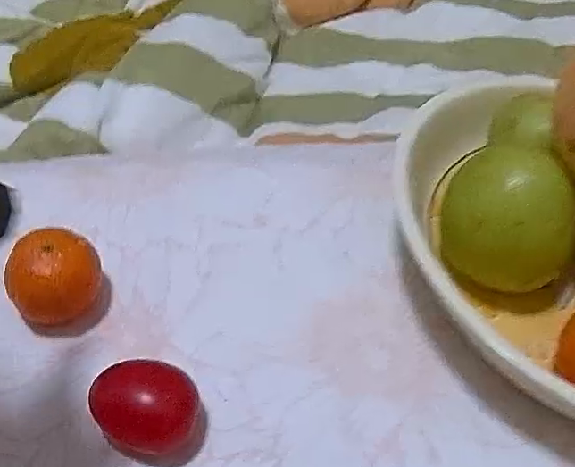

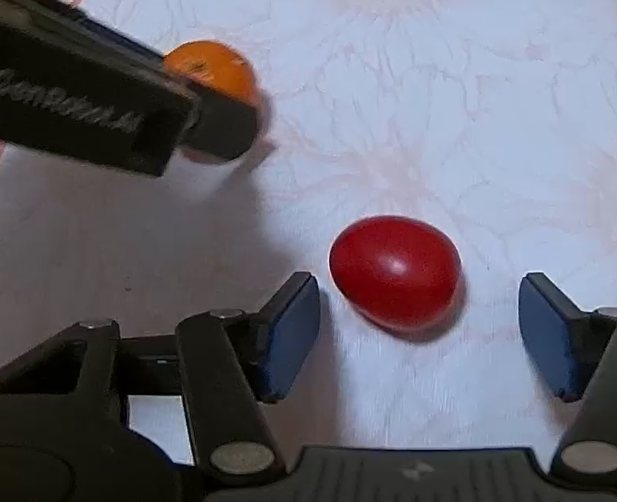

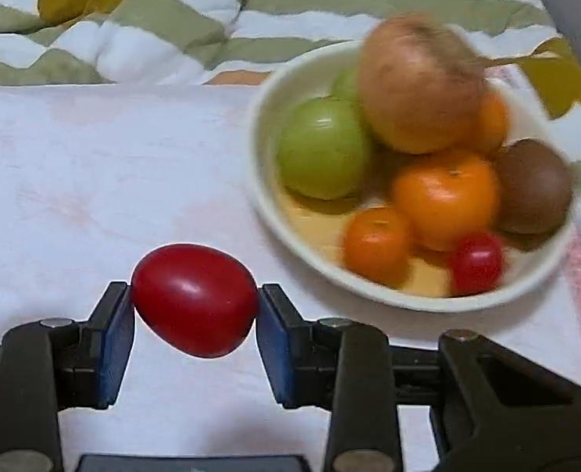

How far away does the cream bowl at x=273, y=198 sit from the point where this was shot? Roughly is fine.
I'd say 31 centimeters.
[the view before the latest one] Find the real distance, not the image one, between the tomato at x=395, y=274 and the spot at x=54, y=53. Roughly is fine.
Roughly 10 centimeters in a straight line.
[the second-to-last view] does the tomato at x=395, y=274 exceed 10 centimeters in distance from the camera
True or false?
True.
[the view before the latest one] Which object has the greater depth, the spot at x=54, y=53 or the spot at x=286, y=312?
The more distant is the spot at x=286, y=312.
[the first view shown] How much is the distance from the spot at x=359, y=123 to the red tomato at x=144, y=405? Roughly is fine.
Roughly 47 centimeters.
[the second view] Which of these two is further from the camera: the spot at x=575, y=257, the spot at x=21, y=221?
The farther one is the spot at x=21, y=221.
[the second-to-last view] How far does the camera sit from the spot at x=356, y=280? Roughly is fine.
16 centimeters or so.
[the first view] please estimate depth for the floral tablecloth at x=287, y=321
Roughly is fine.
25 centimeters or so.
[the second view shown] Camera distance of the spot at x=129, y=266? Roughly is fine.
Looks like 19 centimeters.
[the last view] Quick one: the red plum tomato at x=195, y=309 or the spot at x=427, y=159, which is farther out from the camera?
the spot at x=427, y=159
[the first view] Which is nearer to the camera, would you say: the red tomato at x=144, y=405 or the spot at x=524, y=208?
That would be the red tomato at x=144, y=405.
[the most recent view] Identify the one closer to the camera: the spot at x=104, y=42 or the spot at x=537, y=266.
That would be the spot at x=537, y=266.
